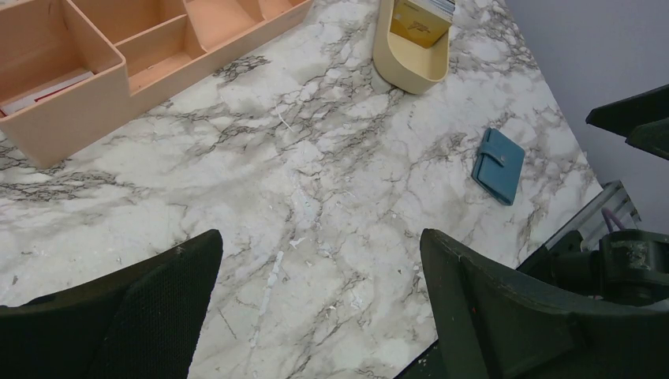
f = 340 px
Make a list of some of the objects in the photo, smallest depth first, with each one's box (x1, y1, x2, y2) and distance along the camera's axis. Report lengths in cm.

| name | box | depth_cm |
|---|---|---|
| beige plastic container | [0, 0, 313, 168] | 29.1 |
| yellow card box | [391, 0, 452, 48] | 47.7 |
| beige plastic container | [373, 0, 450, 94] | 49.6 |
| teal wallet | [473, 129, 525, 205] | 50.5 |

